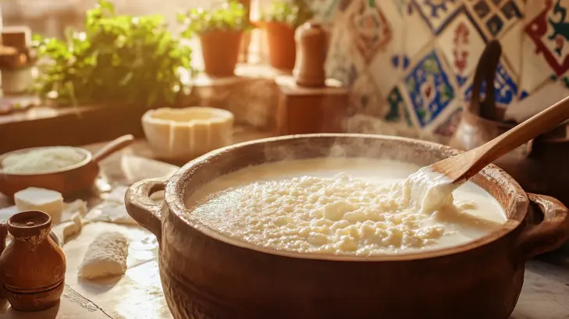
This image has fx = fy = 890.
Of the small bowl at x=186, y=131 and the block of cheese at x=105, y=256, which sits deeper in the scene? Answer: The small bowl.
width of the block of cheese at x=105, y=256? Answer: Roughly 4.4 cm.
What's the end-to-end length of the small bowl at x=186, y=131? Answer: Roughly 11.6 cm.
